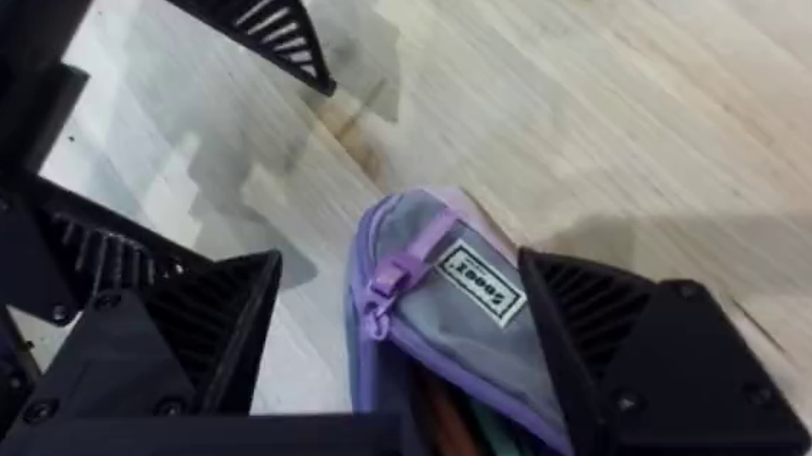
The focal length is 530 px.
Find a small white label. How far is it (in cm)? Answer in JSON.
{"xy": [465, 267], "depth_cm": 22.5}
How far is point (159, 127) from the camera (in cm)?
36.4
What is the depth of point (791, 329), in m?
0.225
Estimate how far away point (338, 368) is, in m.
0.304
